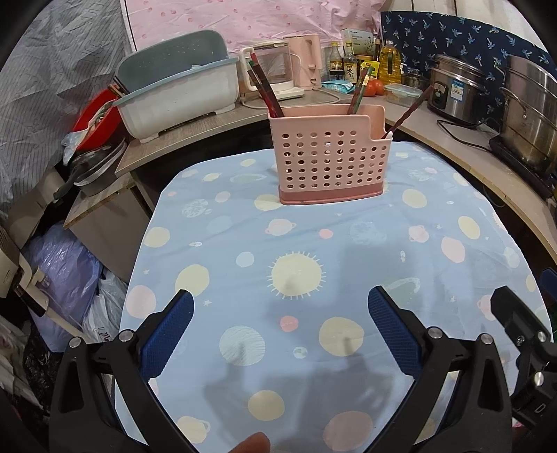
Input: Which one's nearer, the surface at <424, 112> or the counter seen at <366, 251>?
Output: The counter seen at <366, 251>, I think.
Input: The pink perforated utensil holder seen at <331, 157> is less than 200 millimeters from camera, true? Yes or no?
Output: no
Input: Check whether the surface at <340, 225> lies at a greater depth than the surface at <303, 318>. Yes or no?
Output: yes
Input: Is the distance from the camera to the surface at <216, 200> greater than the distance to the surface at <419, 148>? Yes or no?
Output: no
